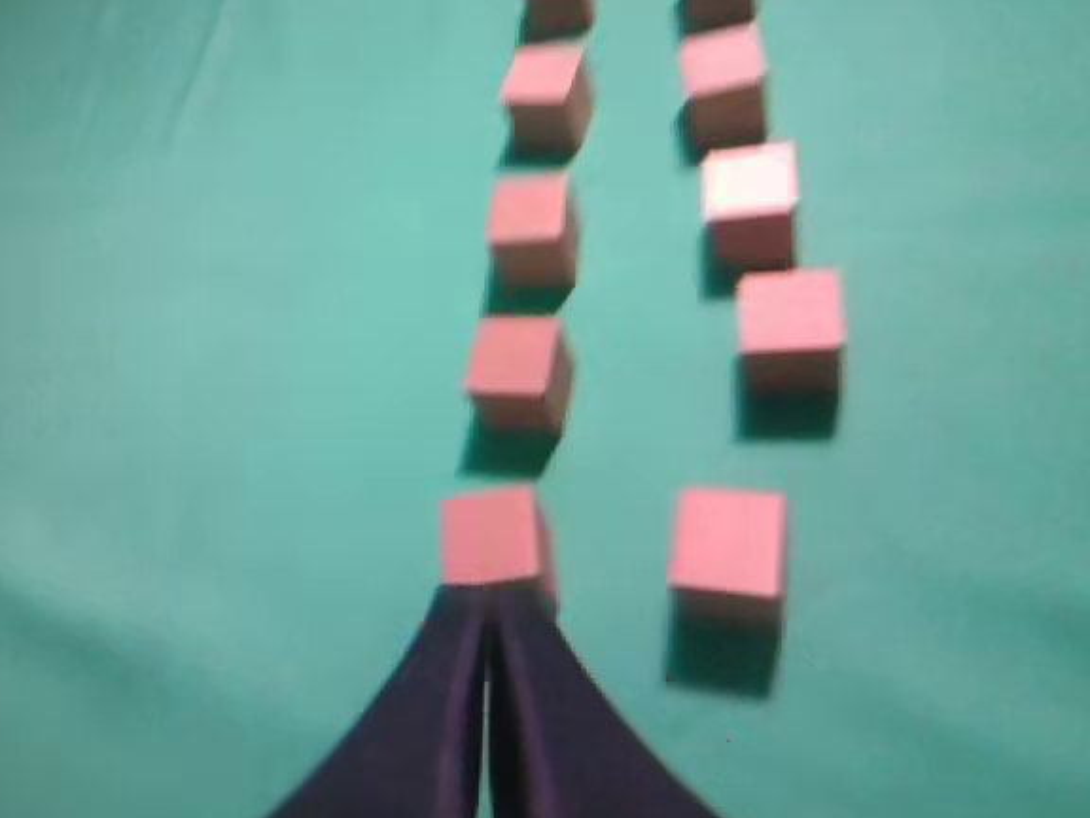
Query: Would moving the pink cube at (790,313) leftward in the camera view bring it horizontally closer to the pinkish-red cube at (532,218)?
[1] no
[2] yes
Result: 2
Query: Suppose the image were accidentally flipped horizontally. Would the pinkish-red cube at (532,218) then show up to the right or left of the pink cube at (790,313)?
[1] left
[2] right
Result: 2
